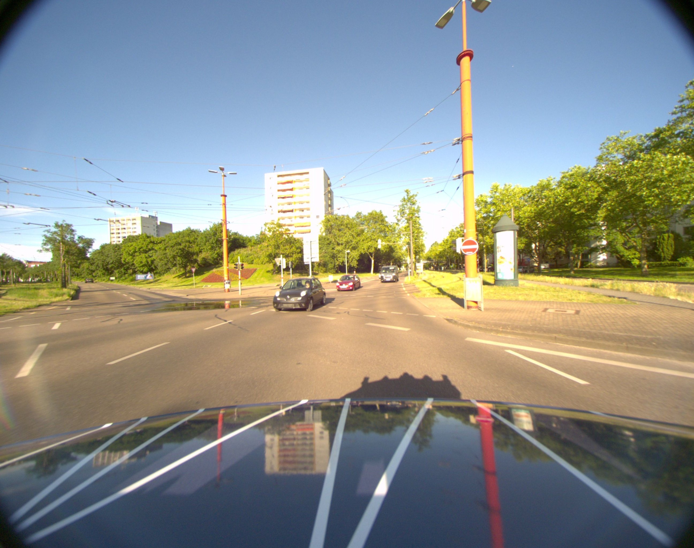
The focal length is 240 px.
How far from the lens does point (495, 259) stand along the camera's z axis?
58.8 ft

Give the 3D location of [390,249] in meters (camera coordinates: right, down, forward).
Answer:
(13.12, -8.33, 75.31)

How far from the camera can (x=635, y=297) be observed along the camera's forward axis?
1080 centimetres

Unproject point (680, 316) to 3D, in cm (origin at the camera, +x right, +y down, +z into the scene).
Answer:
(1013, 120, 743)

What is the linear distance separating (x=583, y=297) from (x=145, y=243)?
72240 millimetres

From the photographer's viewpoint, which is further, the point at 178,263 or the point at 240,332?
the point at 178,263

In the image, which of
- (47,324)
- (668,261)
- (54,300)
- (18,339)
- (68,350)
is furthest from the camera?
(668,261)

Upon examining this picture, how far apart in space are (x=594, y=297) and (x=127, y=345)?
18.1m

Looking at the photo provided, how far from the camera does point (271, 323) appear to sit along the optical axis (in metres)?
8.88

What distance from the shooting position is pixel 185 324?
889cm

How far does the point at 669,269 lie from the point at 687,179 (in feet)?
77.5

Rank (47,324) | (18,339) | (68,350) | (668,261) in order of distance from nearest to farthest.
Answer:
(68,350) → (18,339) → (47,324) → (668,261)

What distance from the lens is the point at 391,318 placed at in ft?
28.9

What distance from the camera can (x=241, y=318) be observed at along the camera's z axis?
10092 mm

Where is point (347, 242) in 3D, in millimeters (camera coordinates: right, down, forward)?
(-255, -9896, 69442)

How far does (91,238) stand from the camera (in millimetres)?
28313

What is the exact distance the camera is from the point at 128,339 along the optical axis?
6805 millimetres

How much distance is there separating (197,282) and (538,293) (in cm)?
4888

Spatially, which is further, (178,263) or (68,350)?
(178,263)

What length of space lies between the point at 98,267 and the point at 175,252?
2284 inches

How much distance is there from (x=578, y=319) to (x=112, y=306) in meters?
24.1

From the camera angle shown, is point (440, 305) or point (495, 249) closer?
point (440, 305)

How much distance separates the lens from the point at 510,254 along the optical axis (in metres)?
17.2
